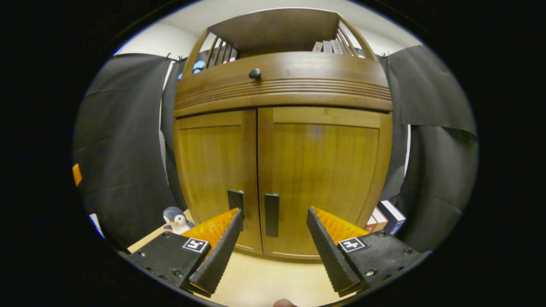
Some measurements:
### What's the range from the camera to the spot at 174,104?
28.2 cm

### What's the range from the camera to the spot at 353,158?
22.2 cm

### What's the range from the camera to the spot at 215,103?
25.7 cm

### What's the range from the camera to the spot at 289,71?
21.7 cm

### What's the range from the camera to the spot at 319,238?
9.3 cm

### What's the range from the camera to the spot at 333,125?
21.9 cm

